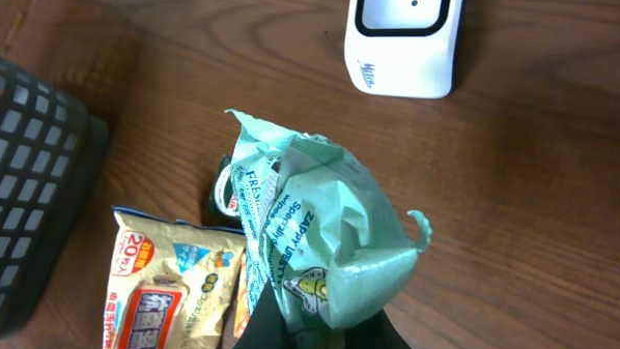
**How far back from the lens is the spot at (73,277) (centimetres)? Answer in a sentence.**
Seen from the camera, the spot at (73,277) lies at a depth of 43.1 centimetres.

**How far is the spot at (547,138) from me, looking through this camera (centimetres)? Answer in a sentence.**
The spot at (547,138) lies at roughly 26.1 centimetres from the camera.

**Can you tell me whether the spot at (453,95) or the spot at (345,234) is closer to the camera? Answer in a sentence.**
Checking the spot at (453,95) against the spot at (345,234), the one with less depth is the spot at (345,234).

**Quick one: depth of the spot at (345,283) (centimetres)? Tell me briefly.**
The spot at (345,283) sits 6.6 centimetres from the camera.

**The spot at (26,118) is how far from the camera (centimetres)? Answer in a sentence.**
Seen from the camera, the spot at (26,118) lies at a depth of 36.5 centimetres.

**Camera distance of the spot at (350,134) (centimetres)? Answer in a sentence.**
From where the picture was taken, the spot at (350,134) is about 32.8 centimetres away.

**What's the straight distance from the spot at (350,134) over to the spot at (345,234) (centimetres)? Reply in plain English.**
Straight-line distance, the spot at (350,134) to the spot at (345,234): 26.2 centimetres.

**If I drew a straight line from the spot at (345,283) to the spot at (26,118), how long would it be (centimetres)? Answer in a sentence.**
The 3D distance between the spot at (345,283) and the spot at (26,118) comes to 44.7 centimetres.

